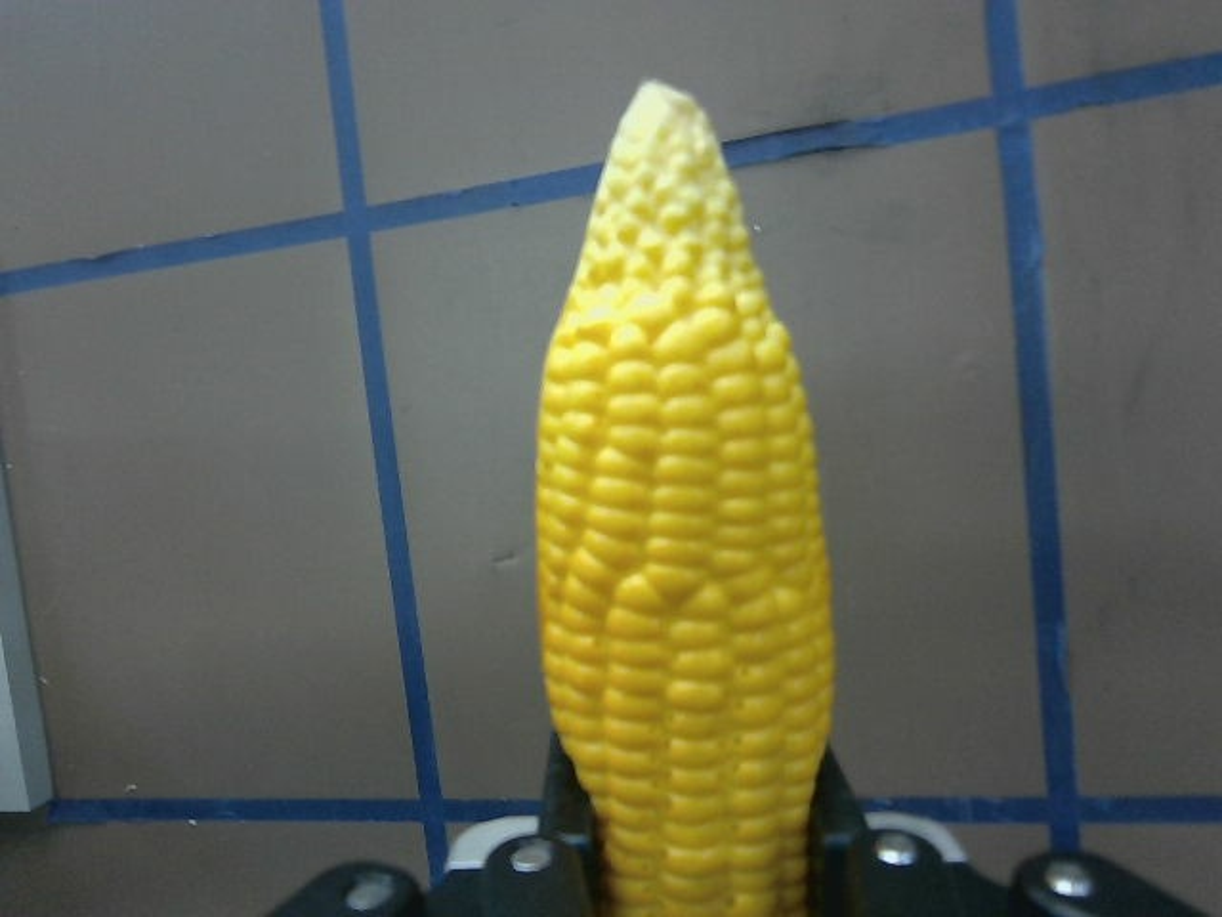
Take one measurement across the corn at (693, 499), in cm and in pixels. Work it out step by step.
True size ≈ 3.7 cm
Edge pixels: (537, 505), (816, 496)
Apparent size = √((816 − 537)² + (505 − 496)²) = 279 px
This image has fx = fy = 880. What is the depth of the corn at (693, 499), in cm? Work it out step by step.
Distance from the camera = focal length × true size ÷ apparent size = 880 × 3.7 ÷ 279 = 11.7 cm
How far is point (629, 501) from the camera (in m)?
0.110
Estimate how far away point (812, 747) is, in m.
0.121
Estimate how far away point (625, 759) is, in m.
0.118
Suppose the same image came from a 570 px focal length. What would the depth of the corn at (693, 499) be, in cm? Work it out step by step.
Distance from the camera = focal length × true size ÷ apparent size = 570 × 3.7 ÷ 279 = 7.6 cm
